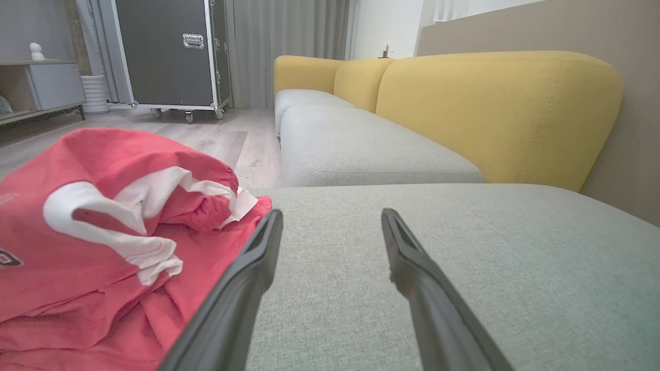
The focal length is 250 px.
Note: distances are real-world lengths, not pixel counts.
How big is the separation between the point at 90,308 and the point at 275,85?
281.0 cm

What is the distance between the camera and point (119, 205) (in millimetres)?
155

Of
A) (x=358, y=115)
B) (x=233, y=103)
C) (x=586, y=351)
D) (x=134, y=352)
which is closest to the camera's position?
(x=134, y=352)

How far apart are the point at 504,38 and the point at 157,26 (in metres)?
2.417

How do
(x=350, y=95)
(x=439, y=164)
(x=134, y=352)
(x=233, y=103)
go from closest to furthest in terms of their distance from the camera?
(x=134, y=352) → (x=439, y=164) → (x=350, y=95) → (x=233, y=103)

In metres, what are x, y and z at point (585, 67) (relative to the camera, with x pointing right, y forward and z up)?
(0.648, 0.618, 0.303)

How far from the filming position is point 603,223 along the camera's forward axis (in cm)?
38.9

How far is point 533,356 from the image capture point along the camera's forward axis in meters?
0.176

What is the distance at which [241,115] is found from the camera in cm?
288.1

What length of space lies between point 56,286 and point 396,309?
249 mm

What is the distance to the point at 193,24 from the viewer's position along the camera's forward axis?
2067 millimetres

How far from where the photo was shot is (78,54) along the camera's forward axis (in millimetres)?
2280

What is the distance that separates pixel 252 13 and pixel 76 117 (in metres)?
2.153

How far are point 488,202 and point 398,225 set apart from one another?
40.3 cm

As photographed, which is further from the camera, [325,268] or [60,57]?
[60,57]

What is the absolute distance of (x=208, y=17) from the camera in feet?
6.803

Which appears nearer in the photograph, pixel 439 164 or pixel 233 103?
pixel 439 164

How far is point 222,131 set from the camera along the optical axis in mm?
2188

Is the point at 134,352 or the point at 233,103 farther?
the point at 233,103

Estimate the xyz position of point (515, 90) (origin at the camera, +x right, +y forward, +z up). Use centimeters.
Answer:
(52.4, 70.8, 26.9)

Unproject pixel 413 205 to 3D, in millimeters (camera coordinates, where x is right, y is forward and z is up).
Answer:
(126, 379, -31)

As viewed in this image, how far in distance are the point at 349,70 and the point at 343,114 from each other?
1121mm

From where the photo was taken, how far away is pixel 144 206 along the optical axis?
194 millimetres
